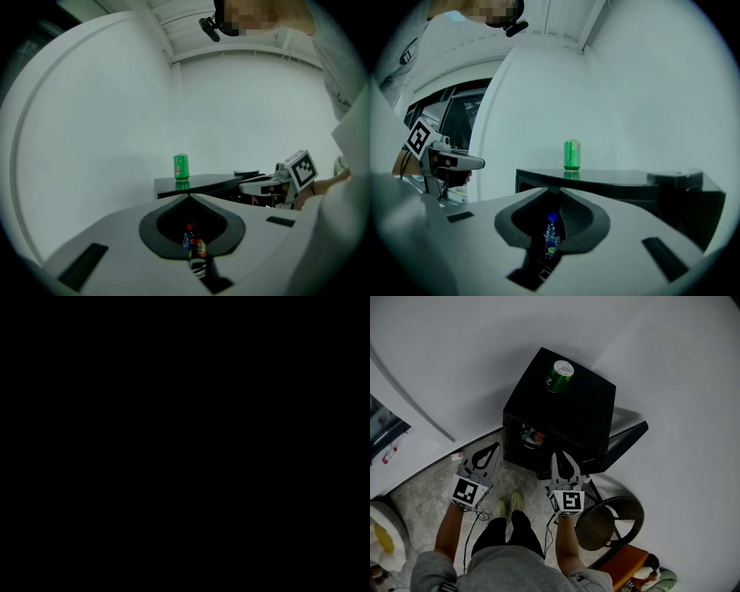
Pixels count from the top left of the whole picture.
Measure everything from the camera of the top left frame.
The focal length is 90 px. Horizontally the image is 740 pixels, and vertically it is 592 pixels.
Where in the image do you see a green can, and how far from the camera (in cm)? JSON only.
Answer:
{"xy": [181, 168], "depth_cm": 34.8}

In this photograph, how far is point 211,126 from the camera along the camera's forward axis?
808mm

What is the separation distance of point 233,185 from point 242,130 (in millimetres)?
660

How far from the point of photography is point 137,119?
0.475 m

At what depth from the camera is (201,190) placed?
0.217 m

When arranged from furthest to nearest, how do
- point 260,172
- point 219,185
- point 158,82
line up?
point 158,82
point 260,172
point 219,185

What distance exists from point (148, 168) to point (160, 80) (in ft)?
2.929

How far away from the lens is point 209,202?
0.256 feet

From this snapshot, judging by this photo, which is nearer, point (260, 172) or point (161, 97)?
point (260, 172)

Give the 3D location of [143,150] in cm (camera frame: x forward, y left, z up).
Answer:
(49.9, 25.9, -1.3)

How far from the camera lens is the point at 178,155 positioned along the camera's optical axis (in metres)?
0.362

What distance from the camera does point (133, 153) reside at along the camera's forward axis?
1.402 ft

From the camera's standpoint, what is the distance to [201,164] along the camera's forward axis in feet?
2.521

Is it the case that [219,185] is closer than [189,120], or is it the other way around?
[219,185]

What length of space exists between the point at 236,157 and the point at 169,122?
73.1 centimetres

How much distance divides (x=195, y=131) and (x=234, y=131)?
0.370 meters

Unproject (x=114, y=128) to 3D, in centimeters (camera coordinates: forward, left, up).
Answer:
(33.1, 32.8, 8.9)

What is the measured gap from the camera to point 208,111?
0.841 metres
